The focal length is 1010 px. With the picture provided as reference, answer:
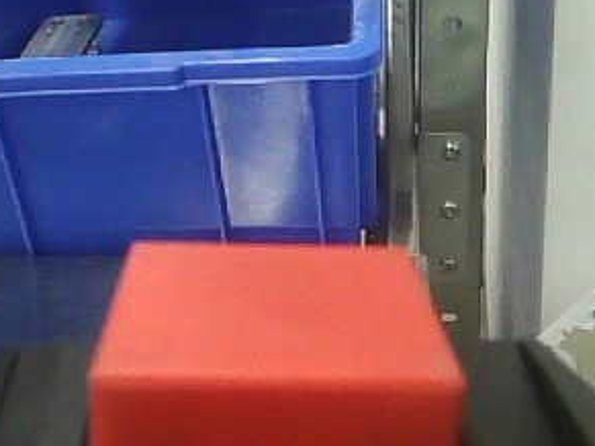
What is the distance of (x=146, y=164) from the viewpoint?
62.9 centimetres

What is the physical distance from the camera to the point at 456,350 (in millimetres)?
105

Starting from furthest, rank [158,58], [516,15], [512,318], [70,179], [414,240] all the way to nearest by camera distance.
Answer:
[512,318]
[516,15]
[414,240]
[70,179]
[158,58]

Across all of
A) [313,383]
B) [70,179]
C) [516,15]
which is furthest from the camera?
[516,15]

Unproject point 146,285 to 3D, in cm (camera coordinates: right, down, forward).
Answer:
(-1.4, 0.6, 9.5)

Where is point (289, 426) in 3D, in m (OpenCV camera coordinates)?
(-0.001, 0.016, 0.084)

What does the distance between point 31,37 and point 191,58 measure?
0.387m

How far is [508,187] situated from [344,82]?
1.345 ft

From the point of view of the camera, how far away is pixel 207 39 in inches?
38.84

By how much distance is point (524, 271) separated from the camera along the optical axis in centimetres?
91.9

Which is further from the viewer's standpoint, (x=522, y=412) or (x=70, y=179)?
(x=70, y=179)

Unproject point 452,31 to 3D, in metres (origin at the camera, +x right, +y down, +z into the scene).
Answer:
(0.107, -0.132, 0.695)

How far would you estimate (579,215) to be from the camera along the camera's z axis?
32.95 inches

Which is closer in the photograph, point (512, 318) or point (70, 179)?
point (70, 179)

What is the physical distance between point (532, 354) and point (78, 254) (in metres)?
0.592

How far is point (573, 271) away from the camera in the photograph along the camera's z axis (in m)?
0.858

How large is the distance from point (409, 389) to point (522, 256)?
2.823 ft

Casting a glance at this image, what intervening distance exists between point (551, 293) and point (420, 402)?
81.1cm

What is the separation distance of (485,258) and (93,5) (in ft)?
1.558

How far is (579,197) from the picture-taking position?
2.726ft

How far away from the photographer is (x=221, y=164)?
62.6cm

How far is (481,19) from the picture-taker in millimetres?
687
